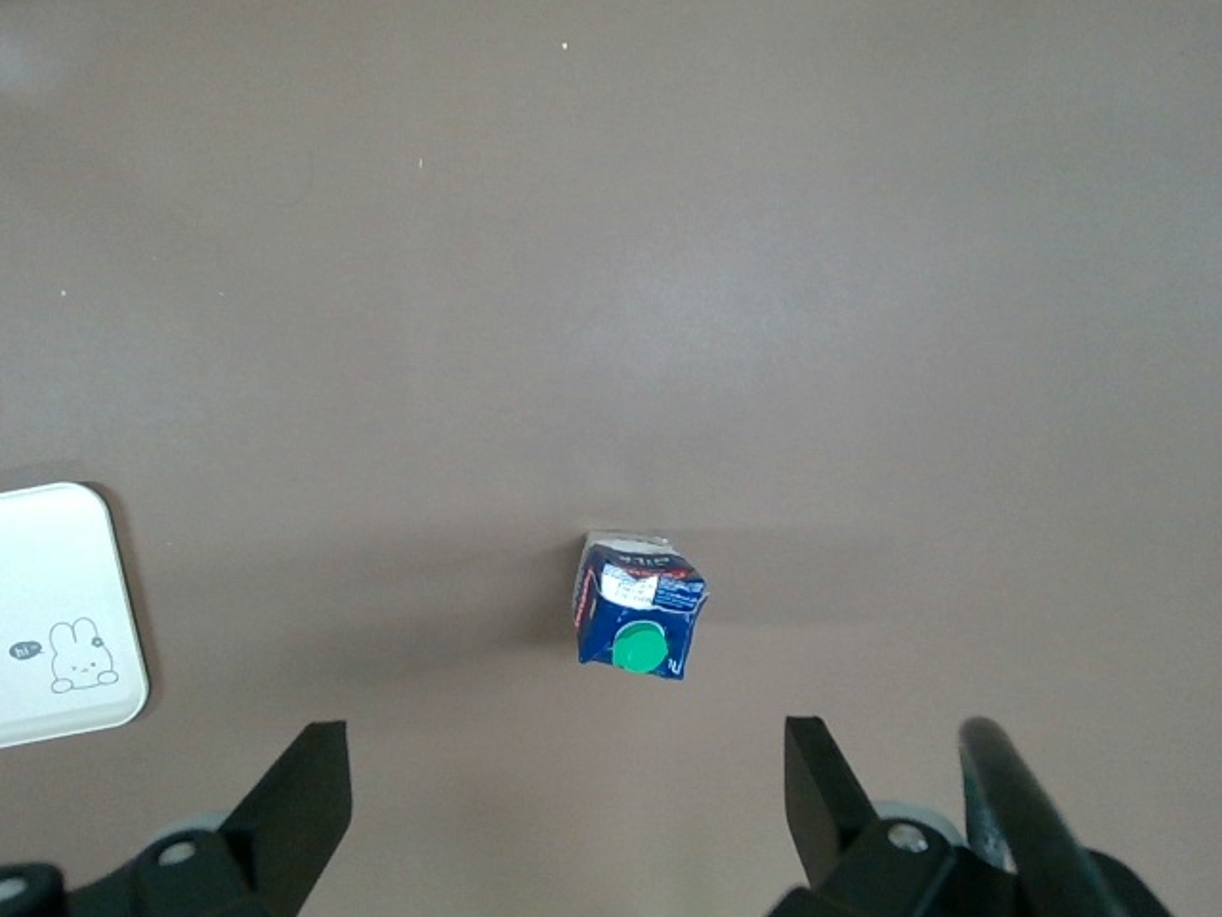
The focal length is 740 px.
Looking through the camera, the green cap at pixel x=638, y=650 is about 17.8in away.
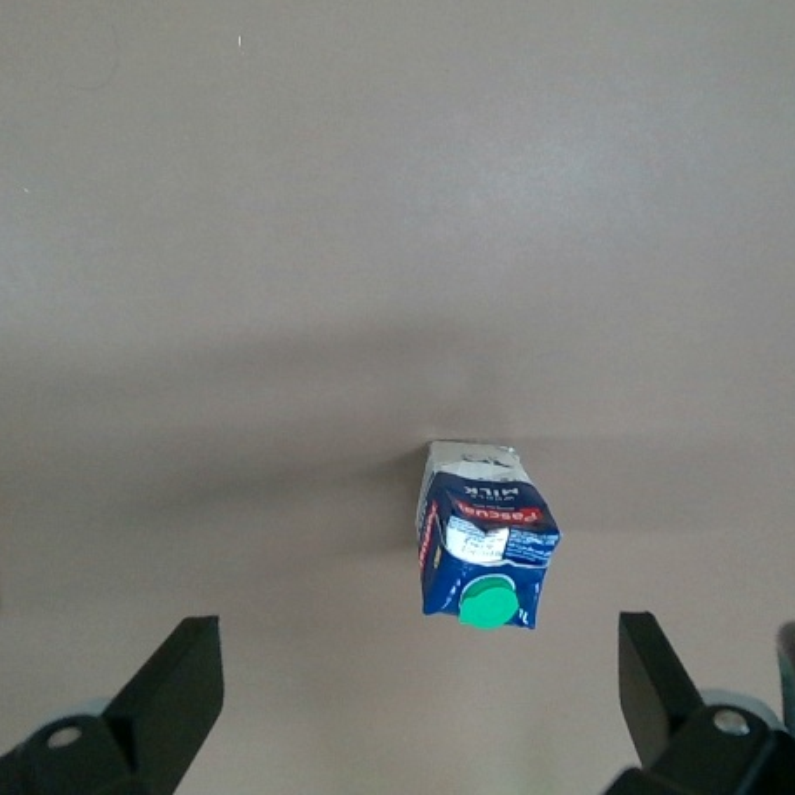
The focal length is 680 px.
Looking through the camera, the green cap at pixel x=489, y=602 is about 14.9in away.
